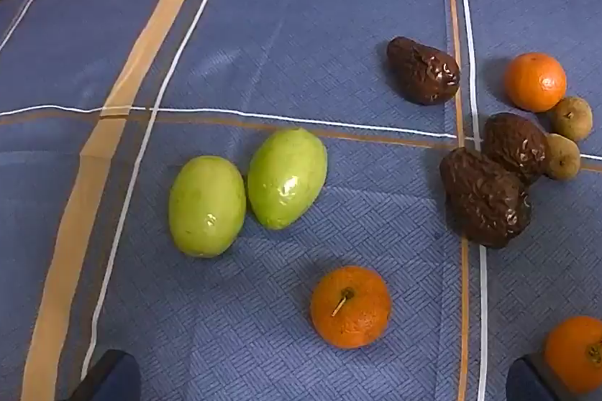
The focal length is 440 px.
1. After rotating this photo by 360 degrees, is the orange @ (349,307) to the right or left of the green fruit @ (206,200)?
right
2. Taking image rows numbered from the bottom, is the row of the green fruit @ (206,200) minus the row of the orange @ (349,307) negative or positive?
positive
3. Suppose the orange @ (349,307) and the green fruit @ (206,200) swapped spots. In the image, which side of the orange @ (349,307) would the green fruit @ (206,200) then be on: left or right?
right
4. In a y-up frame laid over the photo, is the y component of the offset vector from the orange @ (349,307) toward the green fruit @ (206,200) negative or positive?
positive
